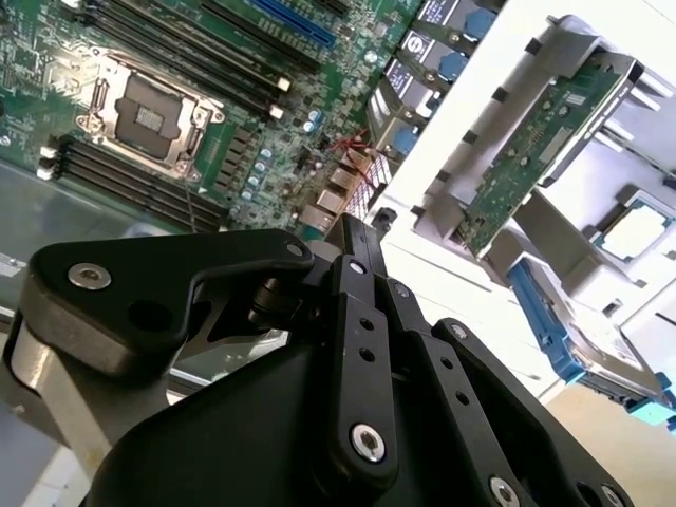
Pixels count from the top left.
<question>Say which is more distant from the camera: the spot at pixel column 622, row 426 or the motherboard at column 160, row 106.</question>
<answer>The spot at pixel column 622, row 426.</answer>
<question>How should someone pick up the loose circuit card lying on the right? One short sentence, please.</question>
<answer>Hold it by its edges or bracket and avoid touching the components.</answer>
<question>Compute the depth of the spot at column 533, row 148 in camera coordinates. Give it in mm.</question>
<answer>301 millimetres.</answer>
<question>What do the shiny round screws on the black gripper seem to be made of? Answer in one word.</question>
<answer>Metal</answer>
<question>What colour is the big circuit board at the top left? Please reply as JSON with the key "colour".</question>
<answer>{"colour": "green"}</answer>
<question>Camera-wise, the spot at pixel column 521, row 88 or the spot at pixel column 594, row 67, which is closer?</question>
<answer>The spot at pixel column 594, row 67.</answer>
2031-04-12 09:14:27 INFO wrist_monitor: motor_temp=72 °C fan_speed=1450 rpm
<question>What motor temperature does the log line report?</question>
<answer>72 °C</answer>
